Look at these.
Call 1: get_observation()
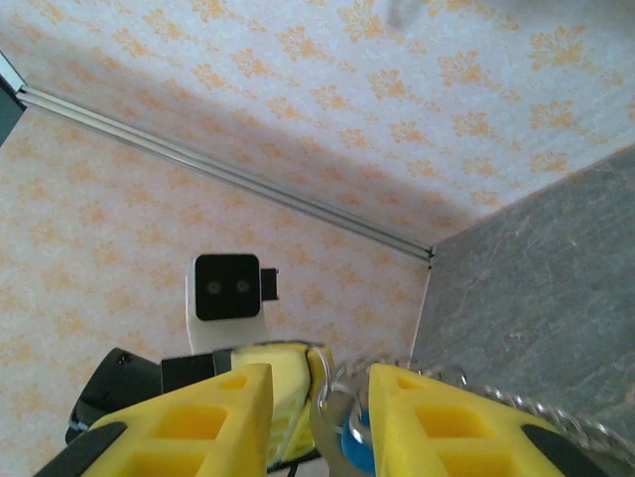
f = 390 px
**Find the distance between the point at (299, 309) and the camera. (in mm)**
844 mm.

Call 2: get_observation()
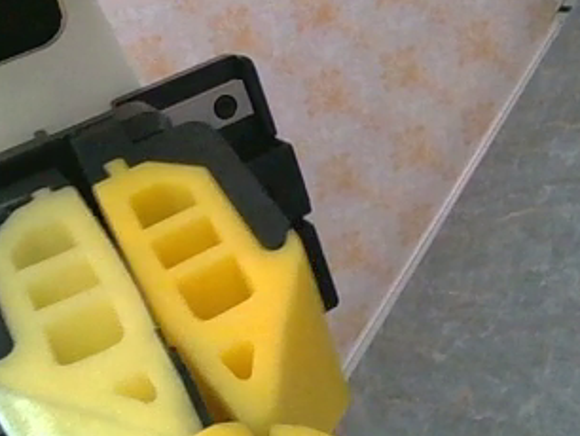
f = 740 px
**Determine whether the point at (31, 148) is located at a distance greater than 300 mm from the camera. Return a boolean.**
False

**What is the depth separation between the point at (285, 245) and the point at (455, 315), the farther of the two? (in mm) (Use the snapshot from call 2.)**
It's 579 mm farther away.

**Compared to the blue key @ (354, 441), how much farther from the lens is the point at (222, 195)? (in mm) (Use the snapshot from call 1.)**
I'd say 725 mm.

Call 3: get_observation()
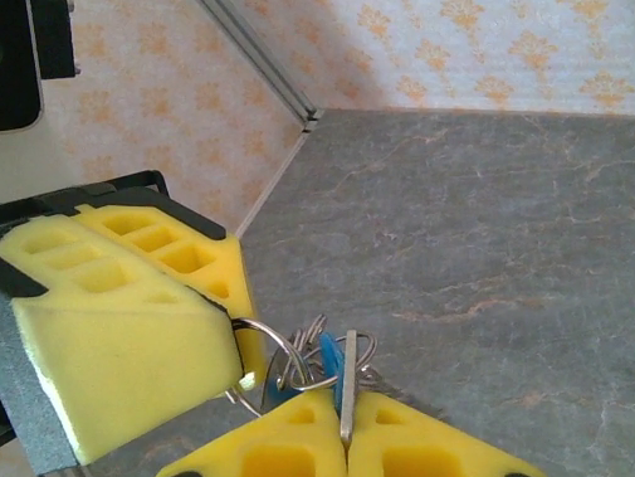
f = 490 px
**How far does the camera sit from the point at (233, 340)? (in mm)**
92 mm, roughly.

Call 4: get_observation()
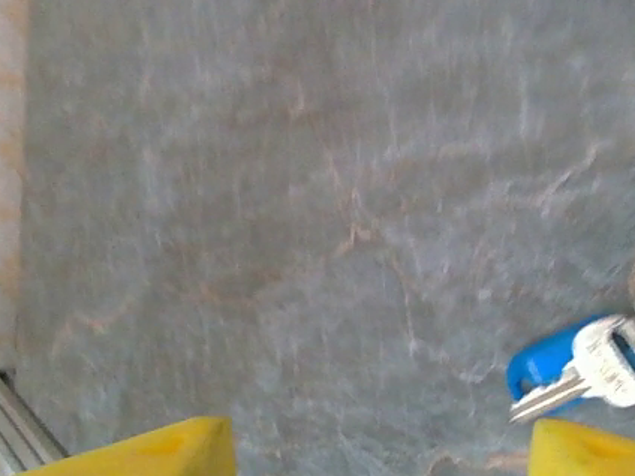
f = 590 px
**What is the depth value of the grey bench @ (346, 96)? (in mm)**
Approximately 247 mm.

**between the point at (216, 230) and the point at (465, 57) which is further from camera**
The point at (216, 230) is more distant.

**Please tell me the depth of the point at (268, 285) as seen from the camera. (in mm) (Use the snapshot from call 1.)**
259 mm or so.

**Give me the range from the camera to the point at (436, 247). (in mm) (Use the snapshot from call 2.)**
775 mm.

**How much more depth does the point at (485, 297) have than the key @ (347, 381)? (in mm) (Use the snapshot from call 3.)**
About 440 mm further away.

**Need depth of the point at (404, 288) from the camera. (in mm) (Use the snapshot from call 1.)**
Somewhere near 911 mm.

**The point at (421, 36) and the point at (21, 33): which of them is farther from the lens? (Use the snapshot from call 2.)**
Looks like the point at (421, 36).

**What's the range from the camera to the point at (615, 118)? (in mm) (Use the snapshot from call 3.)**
I'd estimate 547 mm.

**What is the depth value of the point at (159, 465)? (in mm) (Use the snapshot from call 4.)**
That's 78 mm.

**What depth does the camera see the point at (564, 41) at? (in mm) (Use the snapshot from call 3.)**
Looks like 510 mm.

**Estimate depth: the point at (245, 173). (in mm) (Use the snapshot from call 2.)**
That's 133 mm.

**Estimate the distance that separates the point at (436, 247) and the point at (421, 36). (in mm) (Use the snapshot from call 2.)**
About 240 mm apart.

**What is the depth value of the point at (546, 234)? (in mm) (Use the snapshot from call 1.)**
That's 533 mm.

